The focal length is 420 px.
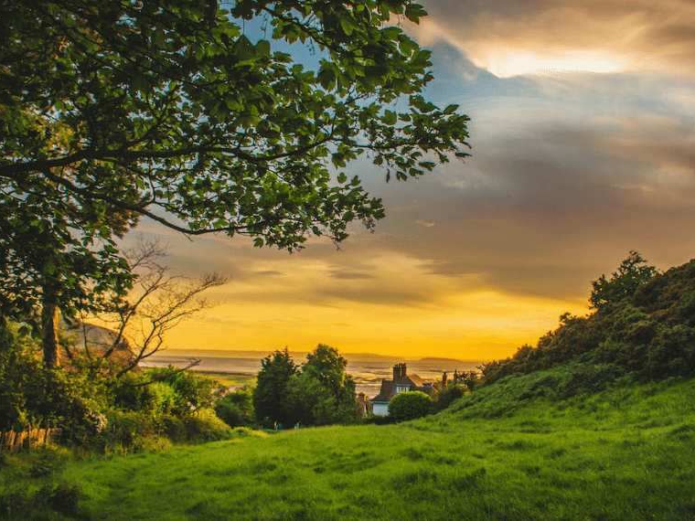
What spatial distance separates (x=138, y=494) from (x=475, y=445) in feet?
32.3

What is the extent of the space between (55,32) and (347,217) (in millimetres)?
4742

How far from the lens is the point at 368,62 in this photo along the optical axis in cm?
458

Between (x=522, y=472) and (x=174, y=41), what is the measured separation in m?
10.2

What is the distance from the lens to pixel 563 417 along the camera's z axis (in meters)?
16.6

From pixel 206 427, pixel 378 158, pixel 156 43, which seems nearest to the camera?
pixel 156 43

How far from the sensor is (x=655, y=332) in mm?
18734

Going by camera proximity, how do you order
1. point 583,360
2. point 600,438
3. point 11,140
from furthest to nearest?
point 583,360 → point 600,438 → point 11,140

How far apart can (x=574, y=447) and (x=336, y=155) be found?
10.0 m

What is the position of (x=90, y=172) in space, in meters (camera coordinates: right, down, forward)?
(-4.27, -1.48, 7.29)

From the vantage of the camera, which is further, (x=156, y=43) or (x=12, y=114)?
(x=12, y=114)

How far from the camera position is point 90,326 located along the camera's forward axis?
21.5 metres

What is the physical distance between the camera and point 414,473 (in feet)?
33.0

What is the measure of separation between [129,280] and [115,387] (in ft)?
61.6

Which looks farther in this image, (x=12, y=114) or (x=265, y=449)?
(x=265, y=449)

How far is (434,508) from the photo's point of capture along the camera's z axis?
7.95m

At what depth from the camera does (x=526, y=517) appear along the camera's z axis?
23.1 feet

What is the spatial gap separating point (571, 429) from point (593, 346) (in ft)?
36.2

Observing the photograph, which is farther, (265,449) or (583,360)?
(583,360)

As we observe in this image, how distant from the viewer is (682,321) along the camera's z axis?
59.9 ft

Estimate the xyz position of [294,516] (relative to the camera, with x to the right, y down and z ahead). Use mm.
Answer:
(-1067, 5193, 8607)

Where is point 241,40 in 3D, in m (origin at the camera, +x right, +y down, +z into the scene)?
(-0.85, -1.79, 3.48)

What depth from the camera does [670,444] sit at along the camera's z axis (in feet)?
29.8
